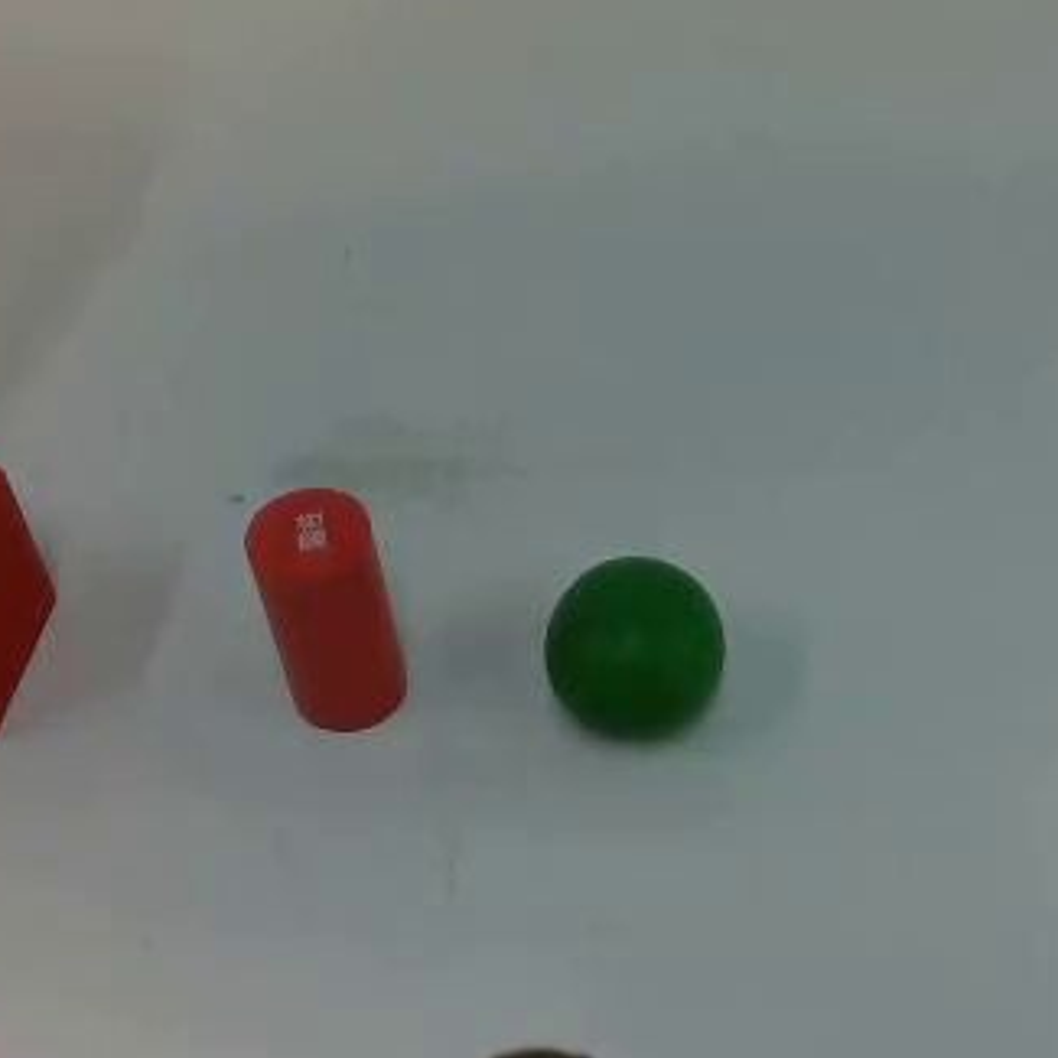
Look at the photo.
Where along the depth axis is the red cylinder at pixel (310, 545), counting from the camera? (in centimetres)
Around 44.7cm.

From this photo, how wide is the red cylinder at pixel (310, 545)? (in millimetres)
27mm

